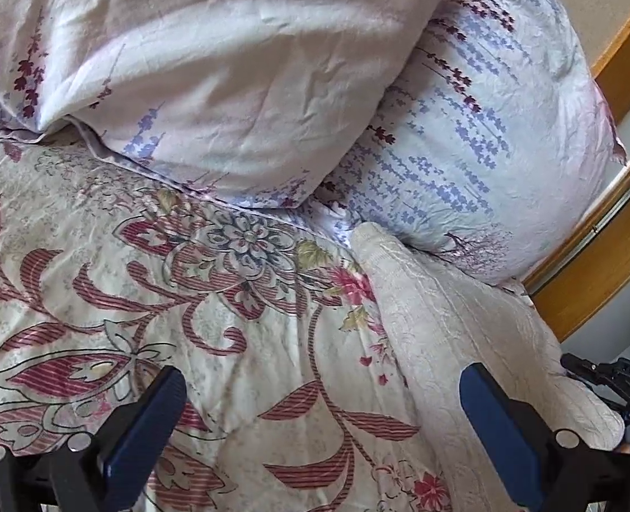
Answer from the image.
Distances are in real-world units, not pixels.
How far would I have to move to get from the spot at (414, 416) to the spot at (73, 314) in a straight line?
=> 0.196m
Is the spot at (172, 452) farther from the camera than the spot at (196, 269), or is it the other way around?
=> The spot at (196, 269)
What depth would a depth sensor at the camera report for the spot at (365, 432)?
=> 0.162m
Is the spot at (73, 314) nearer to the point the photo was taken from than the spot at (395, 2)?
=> Yep
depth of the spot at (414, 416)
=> 0.189m
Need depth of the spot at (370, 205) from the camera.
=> 0.307m
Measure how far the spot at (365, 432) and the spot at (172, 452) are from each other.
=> 0.101m
